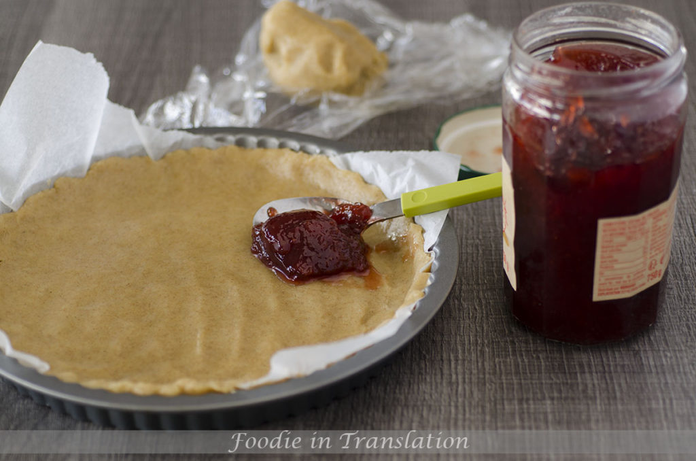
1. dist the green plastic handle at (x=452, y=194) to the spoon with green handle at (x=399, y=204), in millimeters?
Close to 35 millimeters.
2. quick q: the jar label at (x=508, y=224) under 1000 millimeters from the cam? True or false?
True
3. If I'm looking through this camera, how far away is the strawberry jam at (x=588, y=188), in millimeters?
496 millimeters or so.
